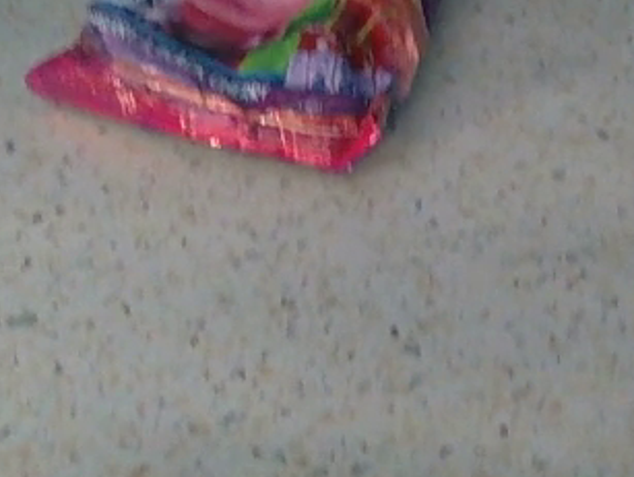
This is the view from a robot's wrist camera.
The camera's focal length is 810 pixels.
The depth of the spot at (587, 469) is 6.9 inches.
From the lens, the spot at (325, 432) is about 7.5 inches away.
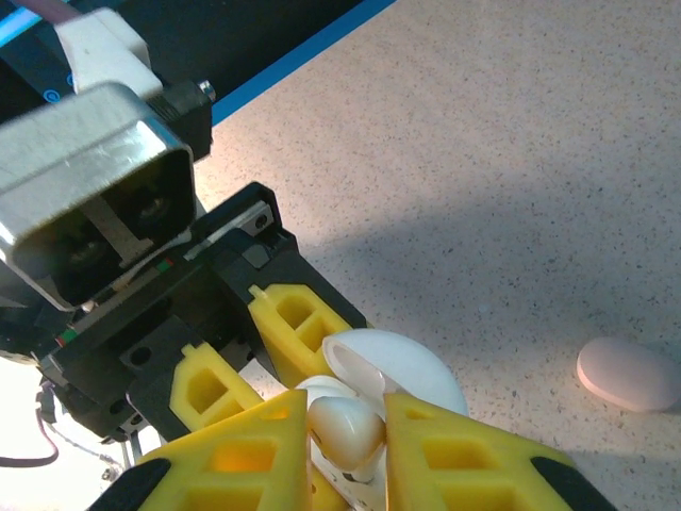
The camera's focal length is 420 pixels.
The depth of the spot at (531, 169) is 15.9 inches.
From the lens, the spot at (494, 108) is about 18.0 inches away.
